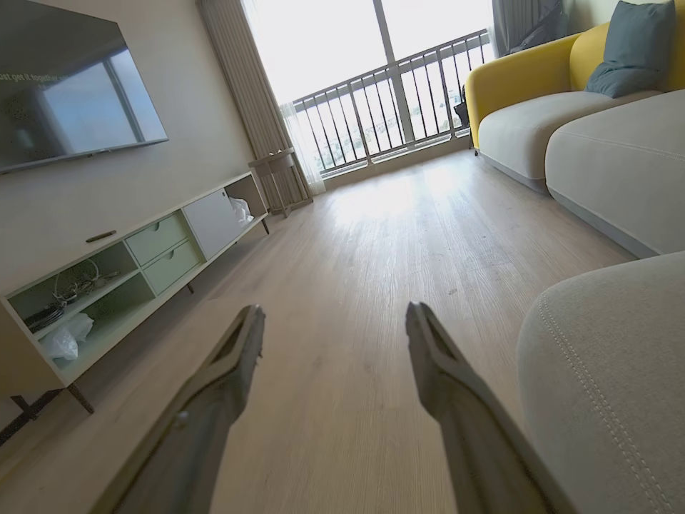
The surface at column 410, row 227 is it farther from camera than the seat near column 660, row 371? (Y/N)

Y

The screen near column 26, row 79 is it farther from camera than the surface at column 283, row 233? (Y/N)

N

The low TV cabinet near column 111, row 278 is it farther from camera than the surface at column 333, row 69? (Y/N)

N

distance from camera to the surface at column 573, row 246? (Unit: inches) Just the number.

46.3

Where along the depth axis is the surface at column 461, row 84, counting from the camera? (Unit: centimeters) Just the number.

317.1

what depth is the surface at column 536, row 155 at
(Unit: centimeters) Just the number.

154.0

